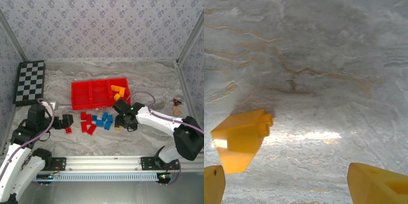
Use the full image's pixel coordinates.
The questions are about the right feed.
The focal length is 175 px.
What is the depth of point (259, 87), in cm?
12.8
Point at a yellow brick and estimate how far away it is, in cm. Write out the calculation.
Position in the image: (241, 141)
Endpoints: (216, 149), (269, 134)
Size in the image = sqrt((269 - 216)**2 + (149 - 134)**2) = 55 px
Actual size ~ 3.4 cm
Depth = focal length * actual size / size in the image = 175 * 3.4 / 55 = 10.8 cm
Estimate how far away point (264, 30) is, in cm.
11.7
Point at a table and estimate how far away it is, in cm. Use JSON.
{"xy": [341, 89], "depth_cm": 12.4}
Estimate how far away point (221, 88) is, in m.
0.131
